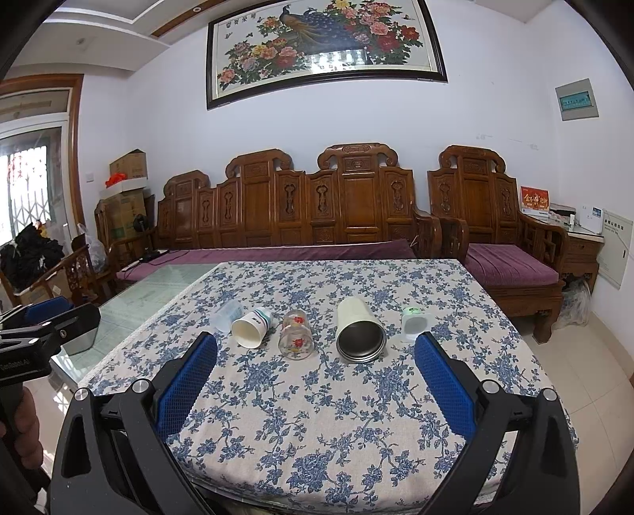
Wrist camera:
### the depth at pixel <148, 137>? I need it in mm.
Roughly 1726mm.

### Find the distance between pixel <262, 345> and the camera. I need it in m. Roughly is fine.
Estimated at 0.49m.

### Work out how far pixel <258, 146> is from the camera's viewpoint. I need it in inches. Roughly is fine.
Pixel <258, 146> sits about 63in away.

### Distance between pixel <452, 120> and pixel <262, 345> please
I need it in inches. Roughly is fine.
My estimate is 68in.

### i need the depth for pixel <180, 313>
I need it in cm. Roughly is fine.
Roughly 64cm.

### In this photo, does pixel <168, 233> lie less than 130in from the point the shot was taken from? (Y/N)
Y

